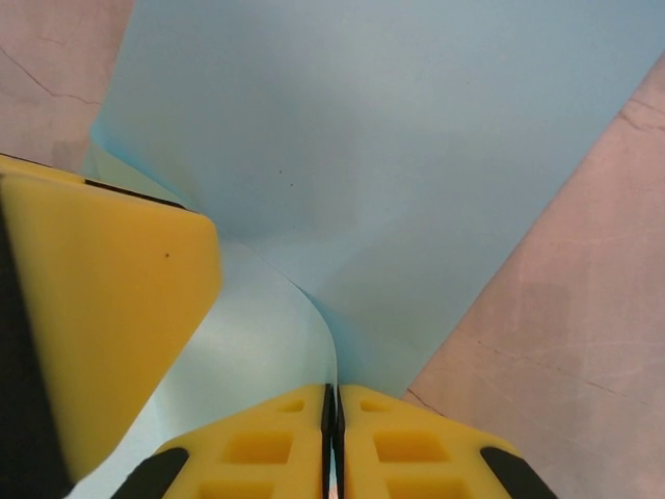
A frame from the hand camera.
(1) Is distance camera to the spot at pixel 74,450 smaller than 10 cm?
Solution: Yes
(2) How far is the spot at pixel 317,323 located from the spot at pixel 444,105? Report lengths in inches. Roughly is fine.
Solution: 2 in or so.
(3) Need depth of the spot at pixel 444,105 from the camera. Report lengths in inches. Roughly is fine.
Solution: About 3 in from the camera.
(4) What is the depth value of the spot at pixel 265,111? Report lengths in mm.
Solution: Somewhere near 86 mm.
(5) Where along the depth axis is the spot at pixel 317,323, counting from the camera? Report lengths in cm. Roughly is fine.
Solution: 9 cm from the camera.
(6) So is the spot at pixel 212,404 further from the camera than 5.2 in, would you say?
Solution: No
